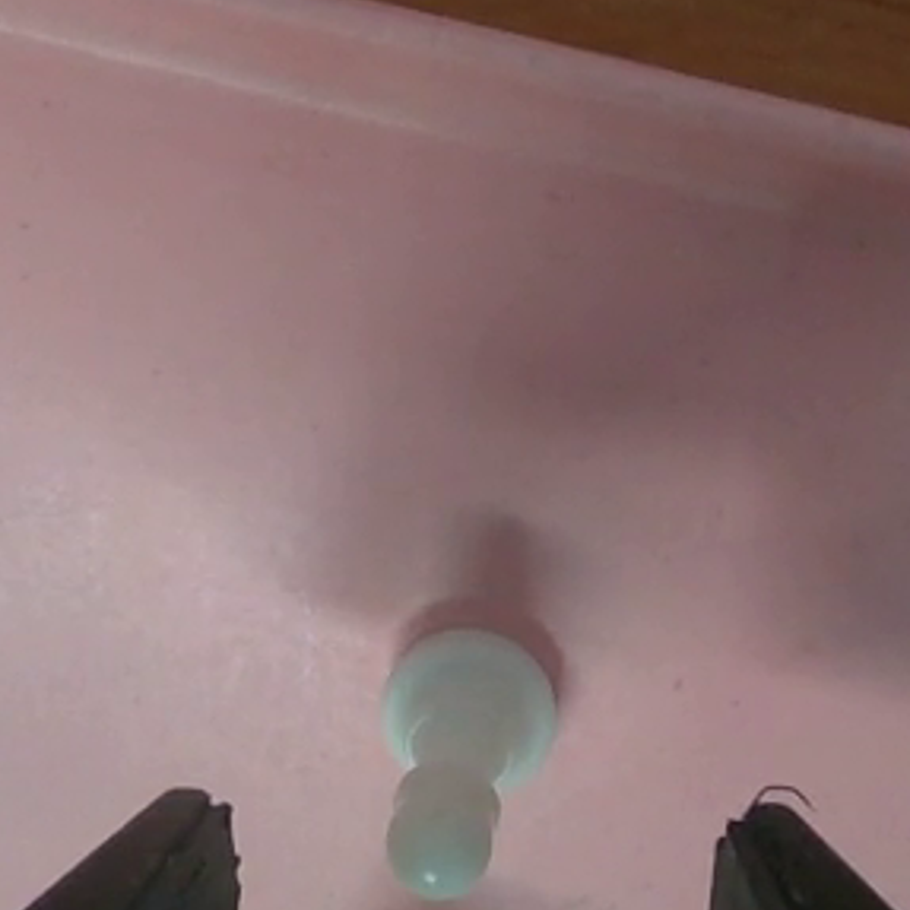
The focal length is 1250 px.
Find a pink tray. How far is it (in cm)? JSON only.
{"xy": [7, 337], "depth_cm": 10.8}
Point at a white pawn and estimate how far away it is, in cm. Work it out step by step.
Location: (464, 692)
Edge pixels: (470, 632), (470, 886)
Span in the image = 886 - 632 = 254 px
Actual span ≈ 2.1 cm
Distance from the camera = focal length × actual span / span in the image = 1250 × 2.1 / 254 = 10.3 cm
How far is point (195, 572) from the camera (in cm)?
11.4
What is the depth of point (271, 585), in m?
0.11
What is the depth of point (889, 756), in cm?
11.2
